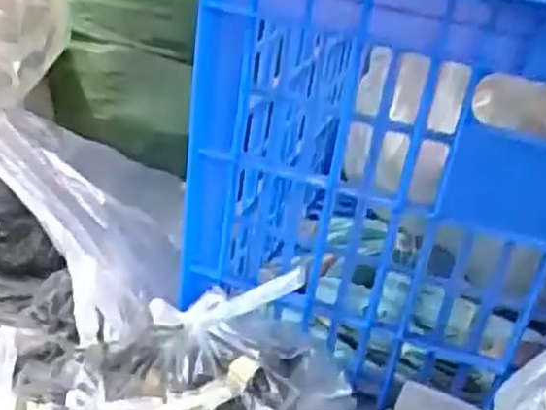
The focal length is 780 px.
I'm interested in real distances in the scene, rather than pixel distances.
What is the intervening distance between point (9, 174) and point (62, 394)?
0.636 feet

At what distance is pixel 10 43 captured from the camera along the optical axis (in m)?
0.843

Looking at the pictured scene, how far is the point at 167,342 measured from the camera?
699 mm

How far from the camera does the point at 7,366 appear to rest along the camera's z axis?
0.594 metres

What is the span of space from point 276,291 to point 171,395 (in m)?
0.129

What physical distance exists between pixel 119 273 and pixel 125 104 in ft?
1.217

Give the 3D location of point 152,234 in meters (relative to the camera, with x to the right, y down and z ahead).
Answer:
(-0.126, 0.031, 0.796)

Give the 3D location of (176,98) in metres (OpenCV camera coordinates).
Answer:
(-0.131, -0.140, 1.048)

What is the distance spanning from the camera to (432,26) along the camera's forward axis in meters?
0.562

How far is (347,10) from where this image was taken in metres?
0.604

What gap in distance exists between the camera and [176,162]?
3.331 feet

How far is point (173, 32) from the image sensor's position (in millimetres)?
1029

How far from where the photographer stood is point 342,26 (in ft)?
2.057

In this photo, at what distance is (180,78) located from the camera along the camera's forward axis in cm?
105.3

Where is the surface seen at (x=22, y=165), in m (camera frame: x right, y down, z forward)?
(-0.224, -0.035, 0.683)
